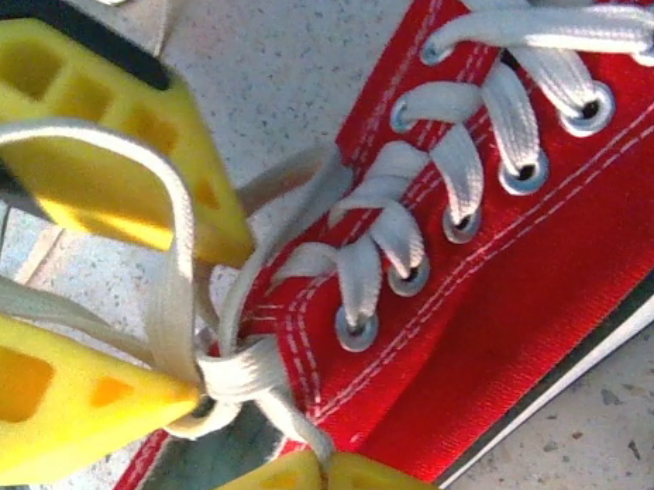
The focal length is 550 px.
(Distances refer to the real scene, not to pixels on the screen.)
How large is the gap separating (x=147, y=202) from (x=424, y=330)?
6.0 cm

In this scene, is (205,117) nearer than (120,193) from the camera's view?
No

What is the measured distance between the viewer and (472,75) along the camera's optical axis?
0.112 m

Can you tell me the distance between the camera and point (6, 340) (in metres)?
0.084

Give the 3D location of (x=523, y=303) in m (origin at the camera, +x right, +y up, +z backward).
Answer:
(0.039, -0.012, -0.109)

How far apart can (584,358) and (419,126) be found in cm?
5.7

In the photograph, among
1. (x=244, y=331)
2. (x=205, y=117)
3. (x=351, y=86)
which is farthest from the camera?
(x=205, y=117)

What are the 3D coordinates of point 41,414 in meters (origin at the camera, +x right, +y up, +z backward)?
(-0.045, -0.027, -0.084)

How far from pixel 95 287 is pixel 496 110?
0.215 m

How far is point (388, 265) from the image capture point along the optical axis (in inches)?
3.98

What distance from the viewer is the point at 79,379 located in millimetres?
87

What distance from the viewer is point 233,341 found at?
102 mm

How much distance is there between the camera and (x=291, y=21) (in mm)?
211

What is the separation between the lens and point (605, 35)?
0.327 ft

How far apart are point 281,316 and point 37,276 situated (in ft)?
0.811

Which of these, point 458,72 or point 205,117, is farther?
point 205,117

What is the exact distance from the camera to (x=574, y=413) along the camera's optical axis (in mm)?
130

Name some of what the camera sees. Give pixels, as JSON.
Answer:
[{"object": "white lace", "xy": [169, 266]}]
